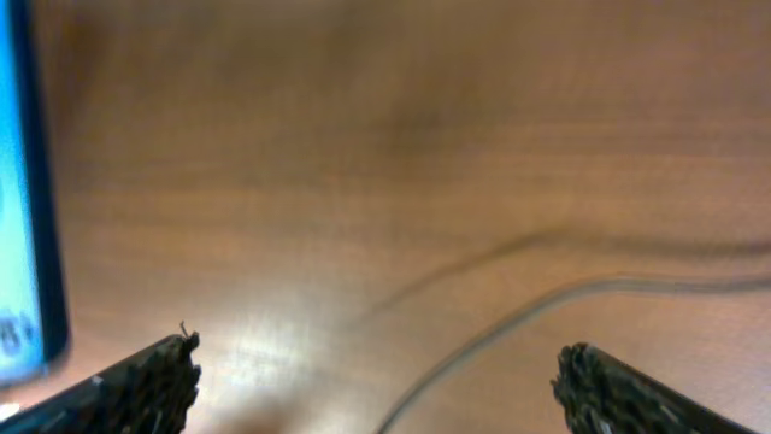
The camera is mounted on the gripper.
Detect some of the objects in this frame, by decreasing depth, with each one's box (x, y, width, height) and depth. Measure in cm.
- gray cable: [375, 276, 396, 158]; 25.6 cm
- blue smartphone: [0, 0, 70, 387]; 10.9 cm

